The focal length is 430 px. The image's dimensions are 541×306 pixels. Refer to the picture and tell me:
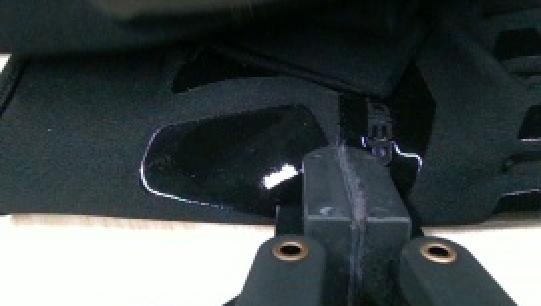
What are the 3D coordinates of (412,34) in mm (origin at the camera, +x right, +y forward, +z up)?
(42, 125, 35)

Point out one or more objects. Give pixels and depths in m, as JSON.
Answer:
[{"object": "glove", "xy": [223, 144], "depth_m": 0.116}]

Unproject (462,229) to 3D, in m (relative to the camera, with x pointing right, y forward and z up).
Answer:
(0.049, 0.107, -0.019)

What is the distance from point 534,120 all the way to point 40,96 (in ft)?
0.443

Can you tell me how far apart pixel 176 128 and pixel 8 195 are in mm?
57

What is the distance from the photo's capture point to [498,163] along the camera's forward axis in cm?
10.5

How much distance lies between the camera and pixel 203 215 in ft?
0.360

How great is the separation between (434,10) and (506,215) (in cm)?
6.7

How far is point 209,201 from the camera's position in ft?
0.363

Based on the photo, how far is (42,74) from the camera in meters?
0.131

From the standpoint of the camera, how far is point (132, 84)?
12.7 centimetres

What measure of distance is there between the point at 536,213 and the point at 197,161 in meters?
0.085

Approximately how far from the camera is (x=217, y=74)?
0.413ft

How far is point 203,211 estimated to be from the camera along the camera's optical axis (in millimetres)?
110

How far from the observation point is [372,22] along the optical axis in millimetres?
120
